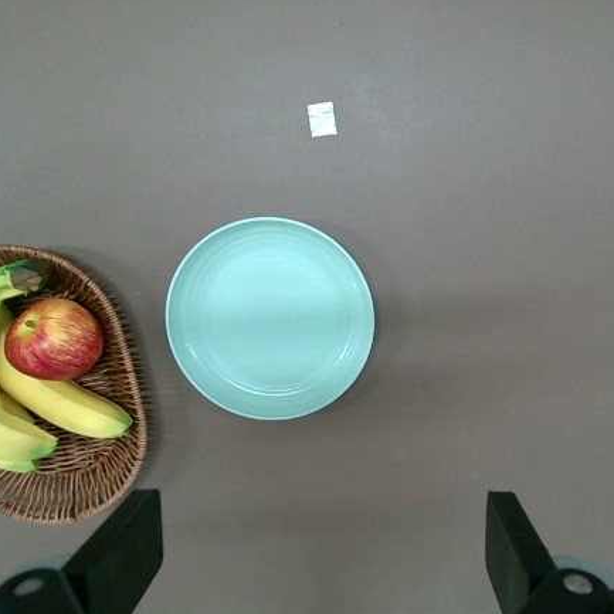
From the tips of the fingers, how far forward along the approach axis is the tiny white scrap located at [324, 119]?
The tiny white scrap located at [324, 119]: 37.1 centimetres.
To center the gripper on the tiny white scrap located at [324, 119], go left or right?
For the tiny white scrap located at [324, 119], it's left.
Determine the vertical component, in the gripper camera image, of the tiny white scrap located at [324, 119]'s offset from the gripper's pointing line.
That's 19.6 centimetres up, gripper frame.
